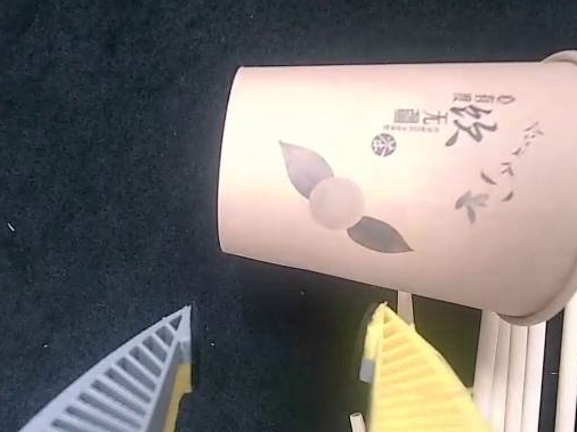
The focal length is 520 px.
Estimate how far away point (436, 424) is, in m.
0.09
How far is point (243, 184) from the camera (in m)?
0.12
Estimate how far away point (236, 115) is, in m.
0.12
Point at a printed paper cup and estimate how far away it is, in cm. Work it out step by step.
Position in the image: (411, 198)
Endpoints: (414, 64), (426, 296)
Size in pixels = sqrt((426 - 414)**2 + (296 - 64)**2) = 232 px
Physical size ~ 5.7 cm
Depth = focal length * physical size / size in pixels = 520 * 5.7 / 232 = 12.8 cm
